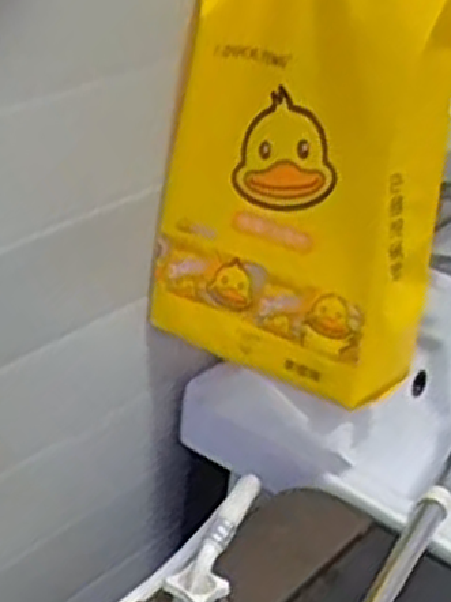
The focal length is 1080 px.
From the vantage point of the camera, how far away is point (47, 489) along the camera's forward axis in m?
0.902

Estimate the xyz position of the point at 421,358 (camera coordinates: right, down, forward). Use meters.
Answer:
(0.218, 0.066, 1.230)

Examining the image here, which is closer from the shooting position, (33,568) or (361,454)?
(33,568)

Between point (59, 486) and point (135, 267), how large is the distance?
0.648 ft

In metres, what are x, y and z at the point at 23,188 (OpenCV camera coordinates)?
(-0.151, -0.084, 0.817)

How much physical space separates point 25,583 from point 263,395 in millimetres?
278

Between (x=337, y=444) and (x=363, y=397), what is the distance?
0.620 ft

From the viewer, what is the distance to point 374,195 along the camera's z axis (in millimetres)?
791

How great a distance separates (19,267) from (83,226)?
2.34 inches

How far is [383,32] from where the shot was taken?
2.491 feet

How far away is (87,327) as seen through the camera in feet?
2.903

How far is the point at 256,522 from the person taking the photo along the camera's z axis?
829mm

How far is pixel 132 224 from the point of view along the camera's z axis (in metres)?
0.878

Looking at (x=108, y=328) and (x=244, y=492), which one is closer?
(x=244, y=492)

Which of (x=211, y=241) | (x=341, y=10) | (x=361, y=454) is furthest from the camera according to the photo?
(x=361, y=454)

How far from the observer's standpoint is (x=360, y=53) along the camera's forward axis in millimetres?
772

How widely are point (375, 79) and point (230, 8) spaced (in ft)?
0.412

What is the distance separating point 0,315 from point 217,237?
0.181 m

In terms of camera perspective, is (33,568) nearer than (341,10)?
No

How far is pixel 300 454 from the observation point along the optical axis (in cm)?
101.0

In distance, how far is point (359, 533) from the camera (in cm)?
87.1

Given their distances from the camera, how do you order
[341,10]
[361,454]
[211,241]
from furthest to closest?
[361,454]
[211,241]
[341,10]

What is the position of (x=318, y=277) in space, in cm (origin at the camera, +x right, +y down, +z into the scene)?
(6.8, -1.7, 82.2)
